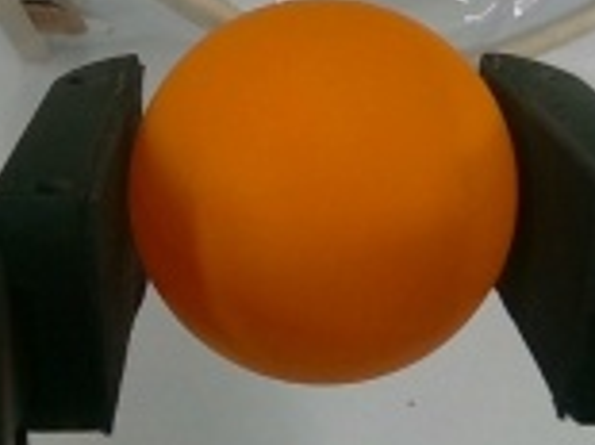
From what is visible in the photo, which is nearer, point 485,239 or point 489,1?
point 485,239

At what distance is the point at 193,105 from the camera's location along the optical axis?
8.9 cm

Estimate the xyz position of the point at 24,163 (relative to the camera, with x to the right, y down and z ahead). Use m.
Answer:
(-0.027, -0.006, 0.080)

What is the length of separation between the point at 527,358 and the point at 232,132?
0.254 m

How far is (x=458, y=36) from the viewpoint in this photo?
1.018ft

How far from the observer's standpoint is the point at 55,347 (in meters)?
0.078

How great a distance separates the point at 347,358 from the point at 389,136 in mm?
24

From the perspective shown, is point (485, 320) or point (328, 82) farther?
point (485, 320)

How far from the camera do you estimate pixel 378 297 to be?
8.5cm

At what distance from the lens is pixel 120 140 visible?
9.1cm

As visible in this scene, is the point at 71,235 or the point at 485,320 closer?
the point at 71,235

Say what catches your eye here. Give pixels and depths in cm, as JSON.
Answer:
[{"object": "orange ball", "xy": [324, 189], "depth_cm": 8.3}]

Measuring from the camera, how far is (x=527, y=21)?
30.9 centimetres

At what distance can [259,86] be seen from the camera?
0.087m

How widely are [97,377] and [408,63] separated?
0.150 feet

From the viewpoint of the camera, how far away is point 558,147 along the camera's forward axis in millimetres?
86

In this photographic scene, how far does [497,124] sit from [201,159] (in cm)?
3.3

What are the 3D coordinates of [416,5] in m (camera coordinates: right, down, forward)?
(0.044, -0.082, 0.310)
